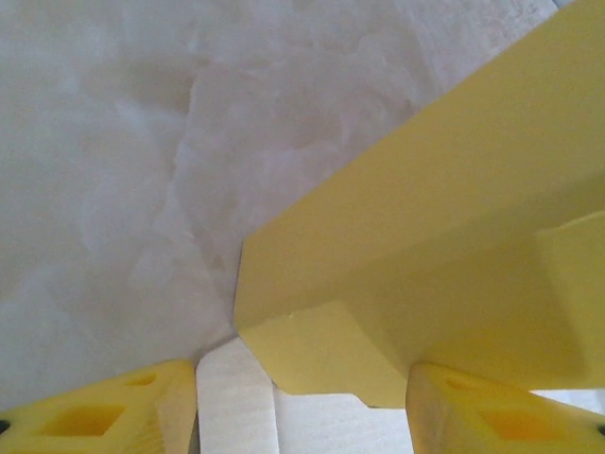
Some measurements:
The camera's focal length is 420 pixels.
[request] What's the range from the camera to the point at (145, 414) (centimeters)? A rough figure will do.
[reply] 7 centimeters
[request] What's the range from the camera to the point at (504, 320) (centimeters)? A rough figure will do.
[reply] 7 centimeters
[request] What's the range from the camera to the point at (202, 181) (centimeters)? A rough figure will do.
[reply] 16 centimeters
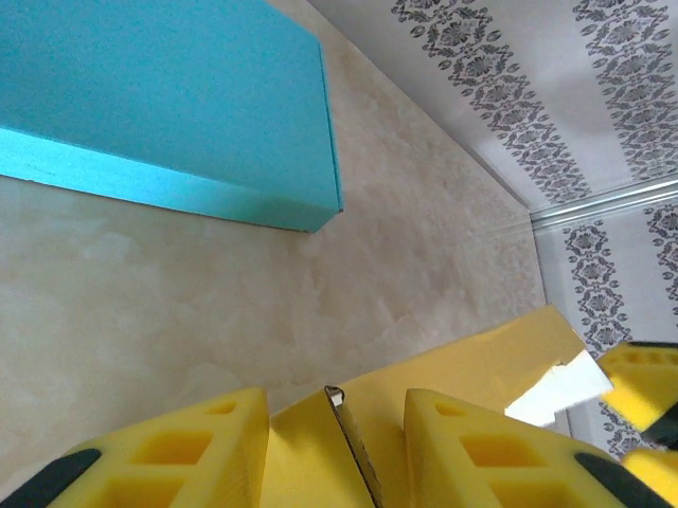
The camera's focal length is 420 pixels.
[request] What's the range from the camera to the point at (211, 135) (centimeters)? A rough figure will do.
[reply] 20 centimeters
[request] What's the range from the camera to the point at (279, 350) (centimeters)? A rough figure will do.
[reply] 24 centimeters
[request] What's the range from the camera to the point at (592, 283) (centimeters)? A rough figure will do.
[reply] 76 centimeters
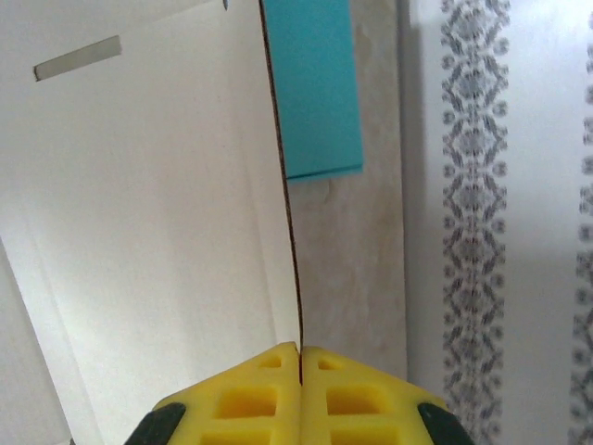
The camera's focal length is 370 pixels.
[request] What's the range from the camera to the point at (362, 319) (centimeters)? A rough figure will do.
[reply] 41 centimeters
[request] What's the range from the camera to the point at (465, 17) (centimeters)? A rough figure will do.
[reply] 38 centimeters
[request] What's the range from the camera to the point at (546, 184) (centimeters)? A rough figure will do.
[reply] 34 centimeters
